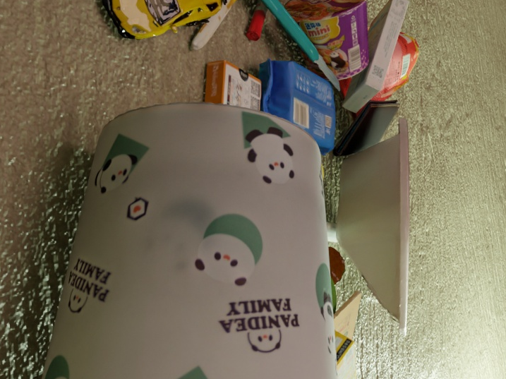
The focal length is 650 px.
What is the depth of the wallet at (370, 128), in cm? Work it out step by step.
Opposite edges: (333, 154), (397, 100)
Physical size: about 12.5 cm
Apparent size = sqrt((397 - 333)^2 + (154 - 100)^2) = 84 px
Distance from the camera = focal length * physical size / apparent size = 650 * 12.5 / 84 = 96.7 cm
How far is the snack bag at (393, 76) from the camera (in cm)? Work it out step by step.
Opposite edges: (343, 94), (413, 37)
Physical size: about 14.2 cm
Apparent size = sqrt((413 - 343)^2 + (94 - 37)^2) = 90 px
Distance from the camera = focal length * physical size / apparent size = 650 * 14.2 / 90 = 102.6 cm
